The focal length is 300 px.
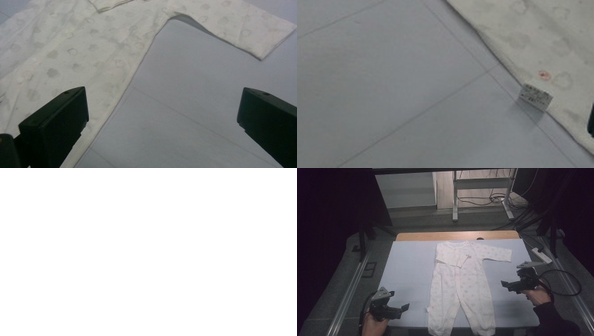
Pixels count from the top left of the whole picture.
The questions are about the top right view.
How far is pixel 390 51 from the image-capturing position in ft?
0.69

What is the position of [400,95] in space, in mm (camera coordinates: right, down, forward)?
(-29, 7, 193)

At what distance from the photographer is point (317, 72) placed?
19.0 centimetres

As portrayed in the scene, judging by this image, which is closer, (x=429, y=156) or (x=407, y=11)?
(x=429, y=156)

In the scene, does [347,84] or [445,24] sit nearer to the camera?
[347,84]

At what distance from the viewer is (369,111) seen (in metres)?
0.18

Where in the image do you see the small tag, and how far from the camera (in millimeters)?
(533, 96), 199 millimeters

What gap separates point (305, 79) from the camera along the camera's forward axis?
0.18 m

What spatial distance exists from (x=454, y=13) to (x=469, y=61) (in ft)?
0.15

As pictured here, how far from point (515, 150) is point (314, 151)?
12.0 cm

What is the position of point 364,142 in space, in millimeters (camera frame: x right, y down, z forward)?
(-48, 34, 172)

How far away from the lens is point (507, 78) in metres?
0.22

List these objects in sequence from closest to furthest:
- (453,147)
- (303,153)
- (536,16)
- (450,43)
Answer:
1. (303,153)
2. (453,147)
3. (450,43)
4. (536,16)

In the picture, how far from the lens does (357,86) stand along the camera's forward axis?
0.624 feet

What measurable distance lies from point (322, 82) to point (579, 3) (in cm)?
21.6

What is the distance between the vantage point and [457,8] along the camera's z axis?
23.7 cm

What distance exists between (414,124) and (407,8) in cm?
9.6

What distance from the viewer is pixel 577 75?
227 mm
